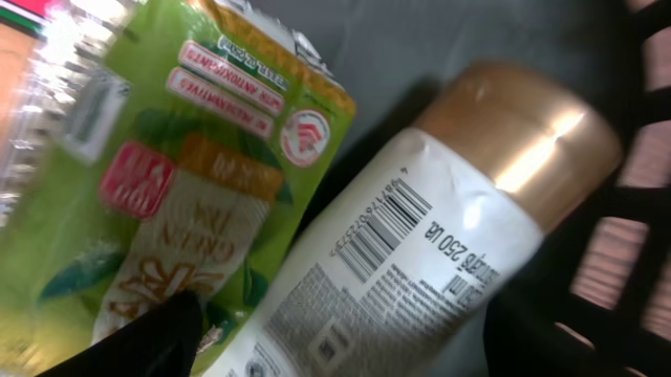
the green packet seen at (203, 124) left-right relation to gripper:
Left
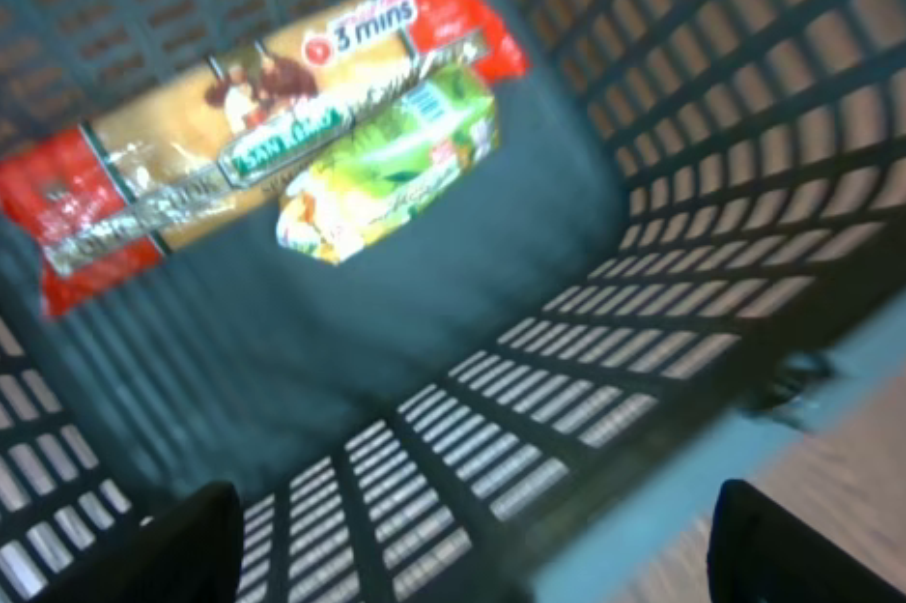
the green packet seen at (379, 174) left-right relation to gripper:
Left
